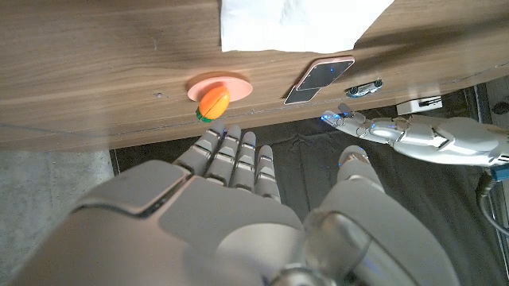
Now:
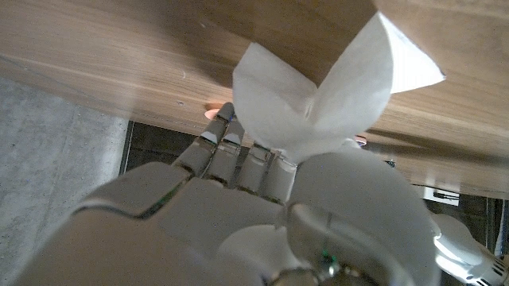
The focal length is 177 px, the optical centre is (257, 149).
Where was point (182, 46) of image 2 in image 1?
out of view
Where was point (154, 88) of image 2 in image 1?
[126, 84]
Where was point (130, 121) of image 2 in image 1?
[111, 151]
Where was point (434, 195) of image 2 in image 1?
[420, 105]
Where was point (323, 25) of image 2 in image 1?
out of view
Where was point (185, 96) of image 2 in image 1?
[161, 81]
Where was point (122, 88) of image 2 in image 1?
[91, 101]
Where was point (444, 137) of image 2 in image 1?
[426, 17]
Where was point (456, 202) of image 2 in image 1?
[439, 104]
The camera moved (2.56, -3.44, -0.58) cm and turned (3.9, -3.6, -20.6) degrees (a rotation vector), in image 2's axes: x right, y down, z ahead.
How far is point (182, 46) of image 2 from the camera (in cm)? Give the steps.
Same point in image 1: out of view, so can't triangulate
Depth by eye ~ 13.3 cm
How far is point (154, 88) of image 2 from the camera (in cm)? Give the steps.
Same point in image 1: (126, 84)
Lens distortion: small
Without the rotation = (126, 84) rotated by (-3.9, 3.6, 20.6) degrees = (172, 62)
Disparity in y = 62 - 88 = -26 px
Pixels from centre = 62 - 149 = -87 px
Depth = (focal length * move down - pixels from centre * move ahead) / disparity = (177 * (-3.44) - (-87) * (-0.58)) / (-26) = (-608.88 - 50.46) / (-26) = -659.34 / (-26) = 25.4 cm
